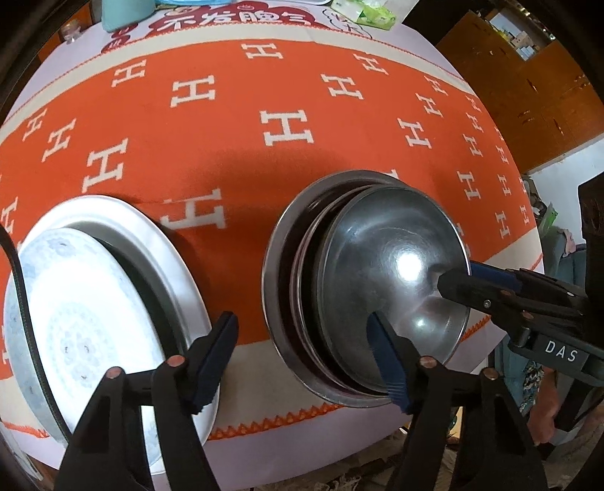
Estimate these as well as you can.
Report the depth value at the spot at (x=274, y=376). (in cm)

Somewhere near 15.0 centimetres.

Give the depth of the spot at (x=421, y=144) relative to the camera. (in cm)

Around 24.2 centimetres.

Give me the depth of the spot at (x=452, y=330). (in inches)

Roughly 4.9 inches.

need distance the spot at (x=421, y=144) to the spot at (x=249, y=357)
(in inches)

The distance is about 11.8 inches.

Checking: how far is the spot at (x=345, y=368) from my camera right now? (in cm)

9.7 centimetres.

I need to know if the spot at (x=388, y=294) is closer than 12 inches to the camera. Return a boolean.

true

